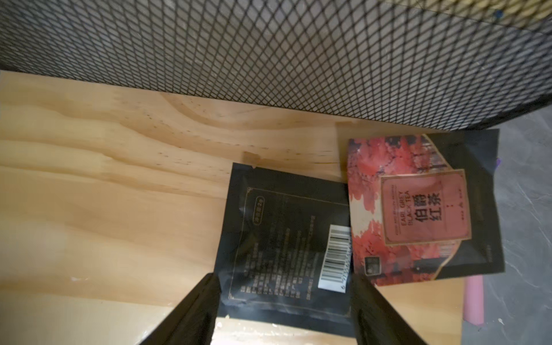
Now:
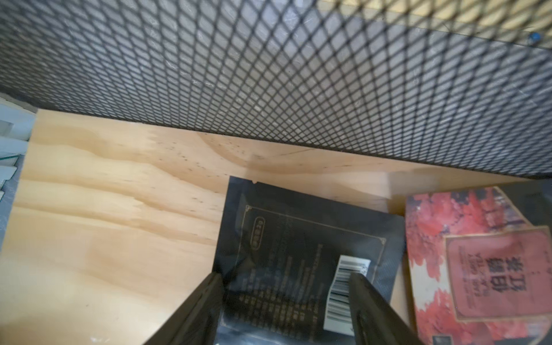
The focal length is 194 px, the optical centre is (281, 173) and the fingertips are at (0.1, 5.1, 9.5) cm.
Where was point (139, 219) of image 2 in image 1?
[109, 173]
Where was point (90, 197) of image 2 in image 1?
[60, 154]
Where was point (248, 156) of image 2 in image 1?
[209, 114]
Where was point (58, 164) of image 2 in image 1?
[26, 123]
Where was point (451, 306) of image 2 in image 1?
[381, 234]
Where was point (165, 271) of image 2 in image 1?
[140, 218]
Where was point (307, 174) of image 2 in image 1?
[263, 130]
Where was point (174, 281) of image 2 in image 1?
[152, 227]
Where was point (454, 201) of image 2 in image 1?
[388, 145]
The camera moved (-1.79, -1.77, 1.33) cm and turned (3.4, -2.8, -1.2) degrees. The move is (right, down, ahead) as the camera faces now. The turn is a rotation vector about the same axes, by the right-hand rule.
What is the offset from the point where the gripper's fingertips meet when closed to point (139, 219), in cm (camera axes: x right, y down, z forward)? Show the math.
Same point in image 1: (109, 173)
Lens distortion: small
Without the rotation = (109, 173) rotated by (-3.4, 2.8, 1.2) degrees = (125, 181)
Parallax in y = 181 - 219 = -38 px
Pixels from centre = 181 - 173 = 8 px
Depth = (focal length * move down - pixels from centre * move ahead) / parallax = (194 * (-1.77) - 8 * 1.33) / (-38) = (-343.38 - 10.64) / (-38) = -354.02 / (-38) = 9.3 cm
Right of the camera = (x - centre x) * depth / focal length = (139 - 281) * 9.3 / 194 = -6.8 cm
Down from the camera = (y - centre y) * depth / focal length = (219 - 173) * 9.3 / 194 = 2.2 cm
Offset = (right, down, depth) - fingertips = (-6.8, 2.2, 9.3) - (0.1, 5.1, 9.5) = (-6.9, -2.9, -0.2) cm
Between the fingers? no
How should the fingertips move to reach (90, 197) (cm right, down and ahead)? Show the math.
Same point in image 1: (60, 154)
Lens distortion: small, but non-square pixels can throw off triangulation
Depth by eye ≈ 10.3 cm
Right of the camera = (x - centre x) * depth / focal length = (90 - 281) * 10.3 / 194 = -10.1 cm
Down from the camera = (y - centre y) * depth / focal length = (197 - 173) * 10.3 / 194 = 1.3 cm
Offset = (right, down, depth) - fingertips = (-10.1, 1.3, 10.3) - (0.1, 5.1, 9.5) = (-10.2, -3.8, 0.8) cm
Between the fingers? no
